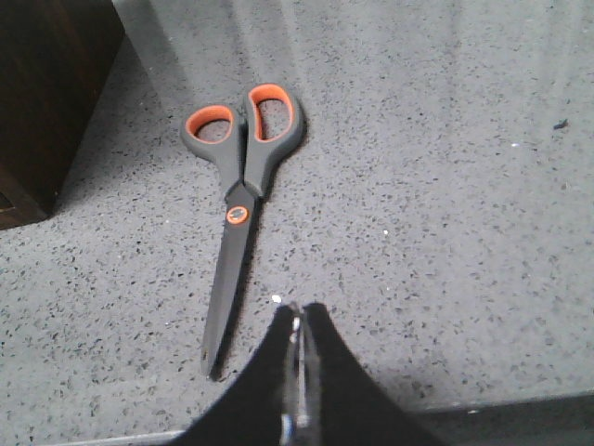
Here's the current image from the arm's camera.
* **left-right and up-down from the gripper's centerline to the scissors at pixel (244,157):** left 0.03 m and up 0.01 m
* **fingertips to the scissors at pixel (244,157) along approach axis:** 0.16 m
